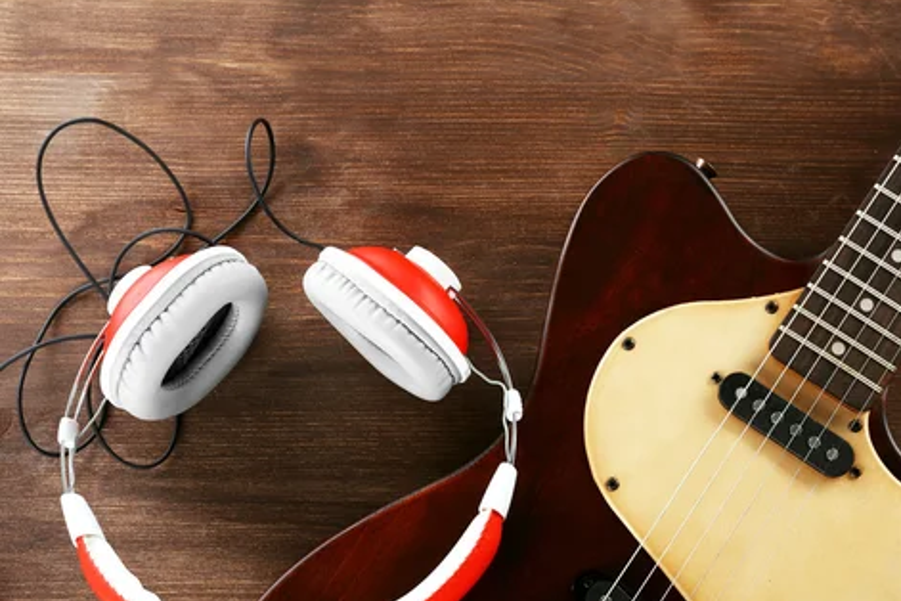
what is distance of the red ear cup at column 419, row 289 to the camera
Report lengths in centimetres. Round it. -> around 66 cm
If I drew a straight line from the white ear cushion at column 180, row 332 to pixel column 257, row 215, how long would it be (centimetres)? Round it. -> around 15 cm
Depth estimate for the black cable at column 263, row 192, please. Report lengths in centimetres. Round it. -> around 80 cm
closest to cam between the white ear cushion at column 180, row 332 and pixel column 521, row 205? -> the white ear cushion at column 180, row 332
